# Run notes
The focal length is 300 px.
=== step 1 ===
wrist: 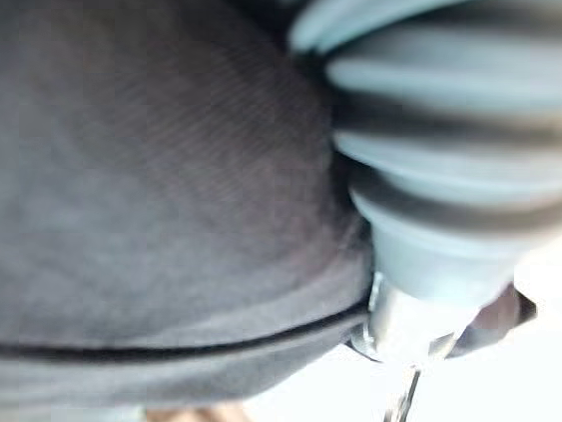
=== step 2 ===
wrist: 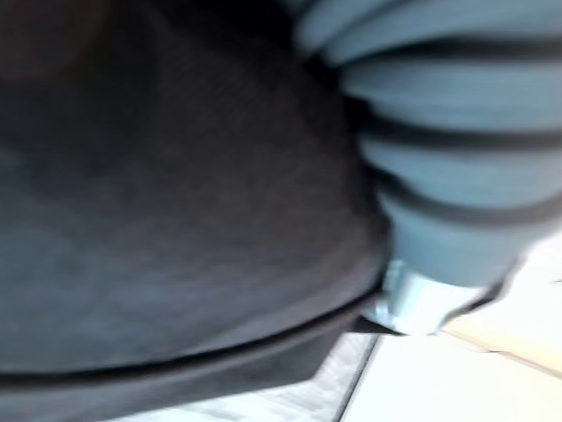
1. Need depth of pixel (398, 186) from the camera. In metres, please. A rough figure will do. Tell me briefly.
Looks like 0.07 m.
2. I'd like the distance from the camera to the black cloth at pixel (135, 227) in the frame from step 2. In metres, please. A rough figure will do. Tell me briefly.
I'd estimate 0.05 m.
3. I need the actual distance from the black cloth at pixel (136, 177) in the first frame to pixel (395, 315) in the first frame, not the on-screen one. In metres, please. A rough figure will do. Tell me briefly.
Somewhere around 0.08 m.
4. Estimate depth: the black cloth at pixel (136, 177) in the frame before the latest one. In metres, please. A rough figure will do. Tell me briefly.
Its depth is about 0.05 m.
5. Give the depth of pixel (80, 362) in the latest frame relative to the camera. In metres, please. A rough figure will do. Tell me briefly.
0.06 m or so.
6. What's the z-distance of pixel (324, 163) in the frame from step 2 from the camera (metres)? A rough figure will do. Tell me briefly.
The depth is 0.07 m.
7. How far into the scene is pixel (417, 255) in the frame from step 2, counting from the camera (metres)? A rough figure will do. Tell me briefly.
The camera is 0.08 m from pixel (417, 255) in the frame from step 2.
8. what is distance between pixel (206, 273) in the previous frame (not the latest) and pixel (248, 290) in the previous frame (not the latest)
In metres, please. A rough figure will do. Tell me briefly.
~0.01 m
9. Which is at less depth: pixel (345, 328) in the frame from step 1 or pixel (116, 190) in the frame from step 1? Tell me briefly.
The closer one is pixel (116, 190) in the frame from step 1.
